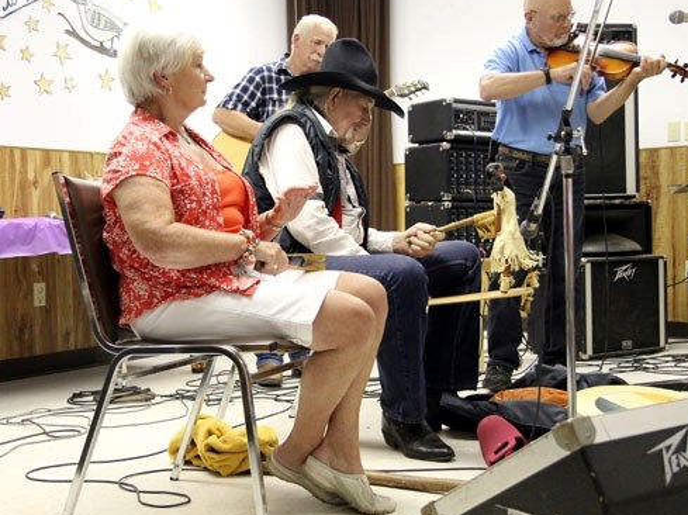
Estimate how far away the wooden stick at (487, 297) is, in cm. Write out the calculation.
Opposite edges: (427, 303), (533, 291)
True span across the view: about 28.4 cm
Apparent span = sqrt((533 - 427)^2 + (303 - 291)^2) = 107 px
Focal length: about 910 px
Distance from the camera = focal length * true span / apparent span = 910 * 28.4 / 107 = 241.5 cm
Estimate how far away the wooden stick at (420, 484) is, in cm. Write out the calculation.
Opposite edges: (366, 475), (459, 485)
True span across the view: about 20.8 cm
Apparent span = sqrt((459 - 366)^2 + (485 - 475)^2) = 94 px
Distance from the camera = focal length * true span / apparent span = 910 * 20.8 / 94 = 201.4 cm
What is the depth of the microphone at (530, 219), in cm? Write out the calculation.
Opposite edges: (535, 197), (529, 240)
True span across the view: about 10.1 cm
Apparent span = sqrt((535 - 529)^2 + (240 - 197)^2) = 43 px
Distance from the camera = focal length * true span / apparent span = 910 * 10.1 / 43 = 213.7 cm
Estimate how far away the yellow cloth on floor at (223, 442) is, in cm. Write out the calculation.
Opposite edges: (171, 438), (269, 455)
True span across the view: about 24.4 cm
Apparent span = sqrt((269 - 171)^2 + (455 - 438)^2) = 99 px
Distance from the camera = focal length * true span / apparent span = 910 * 24.4 / 99 = 224.3 cm
